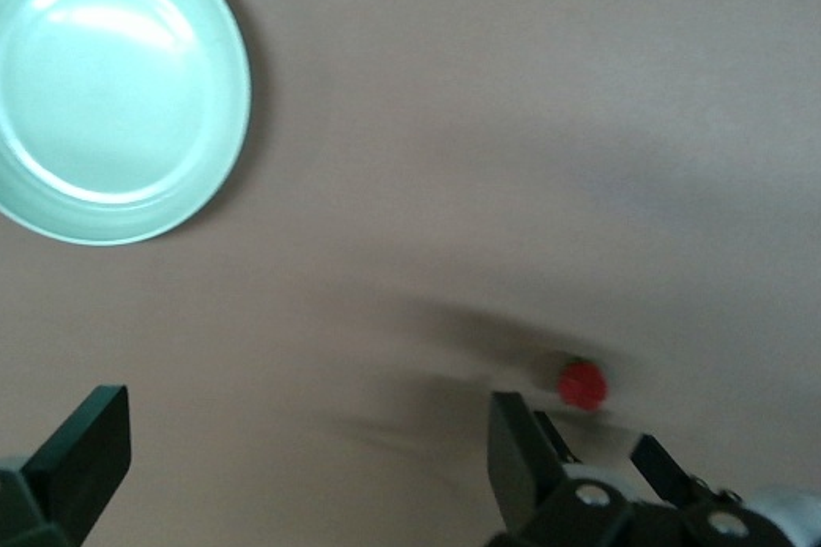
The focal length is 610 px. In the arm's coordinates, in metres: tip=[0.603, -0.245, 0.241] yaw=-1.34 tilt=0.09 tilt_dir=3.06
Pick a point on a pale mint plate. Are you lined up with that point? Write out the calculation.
Pale mint plate: at (89, 68)
Spot straight below the gripper: (343, 225)
Offset right in the picture ≈ -0.158 m
Offset up in the picture ≈ 0.104 m
Picture right, in the arm's axes = (cos(yaw), sin(yaw)) = (cos(-1.34), sin(-1.34)) = (0.229, -0.973)
Picture up, in the arm's axes = (-sin(yaw), cos(yaw)) = (0.973, 0.229)
Move = offset right × picture right + offset up × picture up = -0.158 × (0.229, -0.973) + 0.104 × (0.973, 0.229) = (0.065, 0.178) m
New position = tip + move = (0.603, -0.245) + (0.065, 0.178) = (0.668, -0.067) m
Distance to move = √(0.065² + 0.178²) = 0.189 m
Lined up (within 0.02 m)? 0.189 ≥ 0.02, so no
